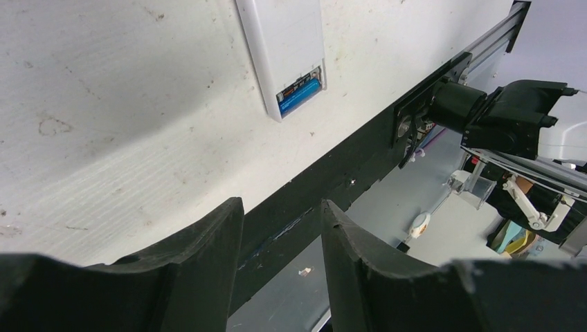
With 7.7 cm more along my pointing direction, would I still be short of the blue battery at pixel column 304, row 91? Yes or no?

yes

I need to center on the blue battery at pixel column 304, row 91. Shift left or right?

That's right.

